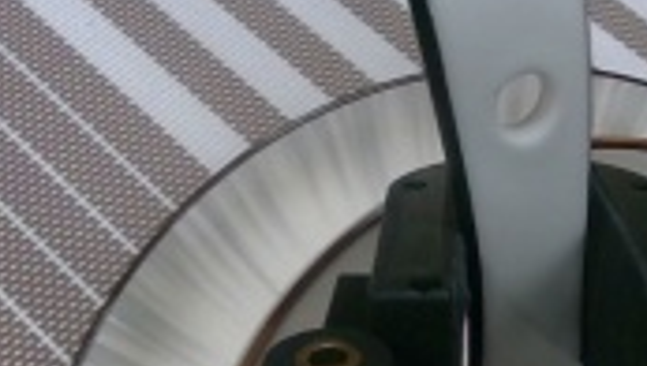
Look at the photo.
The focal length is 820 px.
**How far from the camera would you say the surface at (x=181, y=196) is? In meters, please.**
0.194 m

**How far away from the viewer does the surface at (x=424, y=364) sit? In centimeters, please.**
7.3 cm

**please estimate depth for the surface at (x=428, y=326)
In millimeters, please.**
72 mm

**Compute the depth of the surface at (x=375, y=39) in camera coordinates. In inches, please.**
8.4 in

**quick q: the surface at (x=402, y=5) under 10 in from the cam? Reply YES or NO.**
YES

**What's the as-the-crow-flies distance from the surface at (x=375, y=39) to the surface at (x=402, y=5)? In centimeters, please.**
1.3 cm

